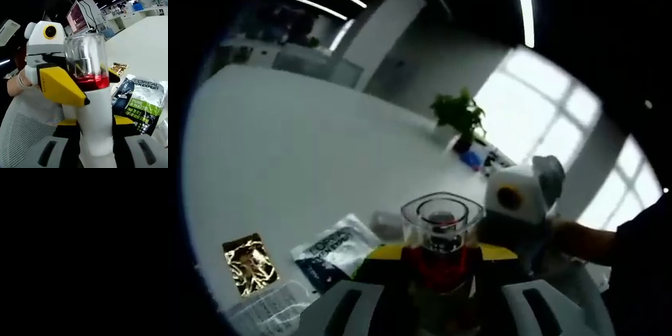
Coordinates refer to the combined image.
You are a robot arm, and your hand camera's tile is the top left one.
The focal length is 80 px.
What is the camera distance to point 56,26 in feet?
0.408

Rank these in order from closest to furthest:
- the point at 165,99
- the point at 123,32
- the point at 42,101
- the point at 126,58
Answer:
1. the point at 165,99
2. the point at 126,58
3. the point at 42,101
4. the point at 123,32

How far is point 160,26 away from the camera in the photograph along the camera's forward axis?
9.66 inches

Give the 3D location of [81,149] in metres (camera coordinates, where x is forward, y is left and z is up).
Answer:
(0.139, 0.011, -0.139)

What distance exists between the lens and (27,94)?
26.4cm

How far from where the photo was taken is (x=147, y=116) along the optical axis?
0.345 ft

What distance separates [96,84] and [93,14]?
455.3 centimetres

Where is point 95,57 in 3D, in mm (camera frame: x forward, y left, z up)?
(66, -9, 21)

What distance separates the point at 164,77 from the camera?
0.122 meters

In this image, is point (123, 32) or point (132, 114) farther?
point (123, 32)

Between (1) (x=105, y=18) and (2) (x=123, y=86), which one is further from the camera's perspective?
(1) (x=105, y=18)

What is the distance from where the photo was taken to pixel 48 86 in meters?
0.067

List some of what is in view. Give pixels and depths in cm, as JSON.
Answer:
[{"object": "green sachet", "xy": [141, 103], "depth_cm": 12.8}]

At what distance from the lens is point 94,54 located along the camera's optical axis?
6.5 centimetres

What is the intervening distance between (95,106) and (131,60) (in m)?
0.237

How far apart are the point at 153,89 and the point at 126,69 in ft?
0.363

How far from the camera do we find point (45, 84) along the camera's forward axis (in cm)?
6.8

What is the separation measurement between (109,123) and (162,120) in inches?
3.89
